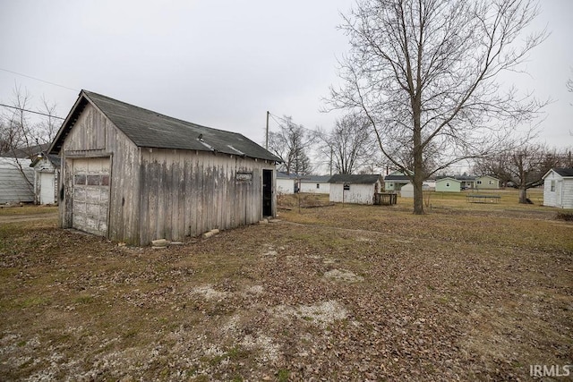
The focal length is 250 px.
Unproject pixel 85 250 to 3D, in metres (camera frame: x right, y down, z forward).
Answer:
(-5.87, 1.72, 7.19)

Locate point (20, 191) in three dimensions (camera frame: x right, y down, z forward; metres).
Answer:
(-19.09, 0.00, 17.66)

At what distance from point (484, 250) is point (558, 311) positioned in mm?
4153

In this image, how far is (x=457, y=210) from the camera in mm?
19281

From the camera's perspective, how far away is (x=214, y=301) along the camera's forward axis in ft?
14.2

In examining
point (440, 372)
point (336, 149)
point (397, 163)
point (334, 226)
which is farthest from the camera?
point (336, 149)

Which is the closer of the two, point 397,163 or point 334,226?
point 334,226

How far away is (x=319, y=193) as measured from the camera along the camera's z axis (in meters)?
42.4

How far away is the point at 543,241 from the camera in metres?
9.06

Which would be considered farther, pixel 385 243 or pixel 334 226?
pixel 334 226

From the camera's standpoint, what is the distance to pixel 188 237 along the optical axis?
8.66m

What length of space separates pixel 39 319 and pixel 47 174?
766 inches

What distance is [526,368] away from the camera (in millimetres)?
2812

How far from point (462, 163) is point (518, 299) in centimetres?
1395

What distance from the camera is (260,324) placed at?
11.9ft

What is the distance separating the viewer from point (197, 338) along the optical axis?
3.27 m

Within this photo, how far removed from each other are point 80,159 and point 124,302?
792 centimetres

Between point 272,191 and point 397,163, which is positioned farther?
point 397,163

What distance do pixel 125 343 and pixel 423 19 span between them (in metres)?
19.9

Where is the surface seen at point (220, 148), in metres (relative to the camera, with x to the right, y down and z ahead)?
(-2.69, -1.72, 10.06)

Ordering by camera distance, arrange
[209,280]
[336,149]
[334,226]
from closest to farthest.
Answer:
[209,280]
[334,226]
[336,149]

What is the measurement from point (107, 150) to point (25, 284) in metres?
4.58

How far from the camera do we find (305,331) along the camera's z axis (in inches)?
137
